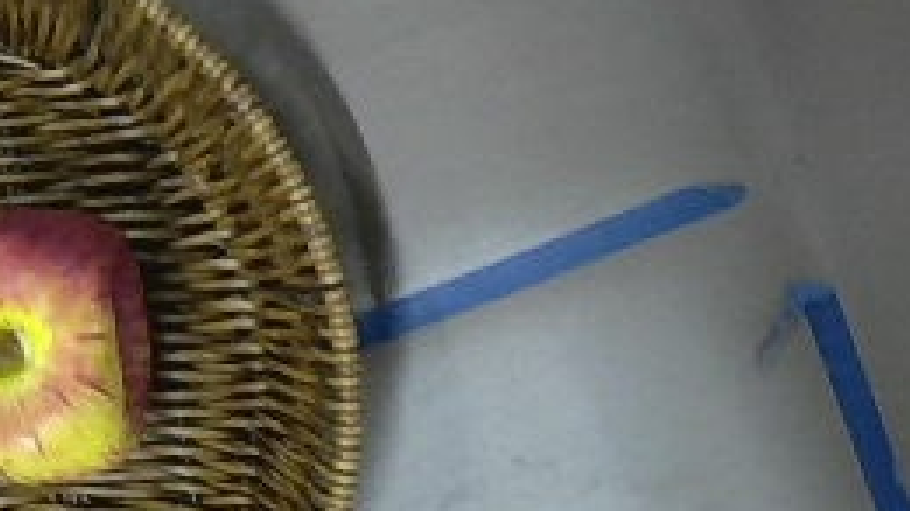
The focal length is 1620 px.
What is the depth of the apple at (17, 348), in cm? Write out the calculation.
True size ≈ 6.8 cm
Opposite edges: (17, 208), (17, 481)
Size in pixels = 481 − 208 = 273 px
Distance from the camera = focal length × true size ÷ size in pixels = 1620 × 6.8 ÷ 273 = 40.4 cm
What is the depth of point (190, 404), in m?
0.461
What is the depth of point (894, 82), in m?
0.437
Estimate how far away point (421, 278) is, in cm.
45.5
